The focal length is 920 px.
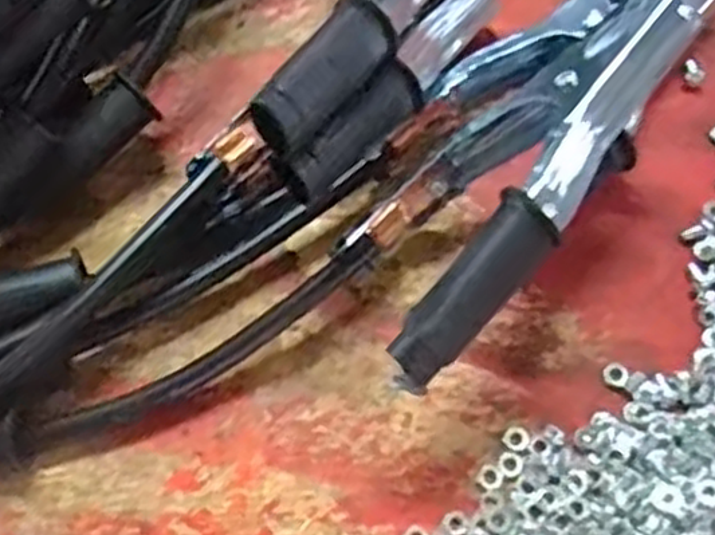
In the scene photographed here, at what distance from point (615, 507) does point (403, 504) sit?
67 millimetres

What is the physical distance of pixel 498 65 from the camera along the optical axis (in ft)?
1.10

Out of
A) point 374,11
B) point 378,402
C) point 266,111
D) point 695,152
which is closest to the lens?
point 266,111

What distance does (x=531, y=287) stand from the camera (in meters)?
0.34

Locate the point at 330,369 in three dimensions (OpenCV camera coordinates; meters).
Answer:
(-0.009, 0.036, 0.323)

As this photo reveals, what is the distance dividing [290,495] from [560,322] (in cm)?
11.2

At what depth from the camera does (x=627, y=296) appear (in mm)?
334

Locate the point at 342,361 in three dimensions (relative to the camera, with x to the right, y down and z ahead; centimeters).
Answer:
(-0.5, 3.3, 32.4)

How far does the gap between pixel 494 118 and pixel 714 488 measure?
0.458ft

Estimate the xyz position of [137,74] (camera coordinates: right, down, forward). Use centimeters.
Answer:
(-8.0, -7.1, 33.3)

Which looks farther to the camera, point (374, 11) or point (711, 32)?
point (711, 32)

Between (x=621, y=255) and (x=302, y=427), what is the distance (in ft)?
0.43

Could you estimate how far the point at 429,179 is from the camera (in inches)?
12.62

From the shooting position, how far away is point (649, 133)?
0.36 metres

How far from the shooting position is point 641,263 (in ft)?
1.11

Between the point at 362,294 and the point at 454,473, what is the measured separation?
2.80 inches

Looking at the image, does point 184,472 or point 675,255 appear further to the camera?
point 675,255

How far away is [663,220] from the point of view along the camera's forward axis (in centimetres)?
34.6

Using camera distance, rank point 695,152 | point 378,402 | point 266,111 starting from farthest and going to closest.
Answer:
1. point 695,152
2. point 378,402
3. point 266,111

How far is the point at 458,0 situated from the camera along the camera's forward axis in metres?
0.35

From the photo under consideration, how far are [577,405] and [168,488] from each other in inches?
5.55

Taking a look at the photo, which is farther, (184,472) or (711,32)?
(711,32)

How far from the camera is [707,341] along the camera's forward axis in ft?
1.06
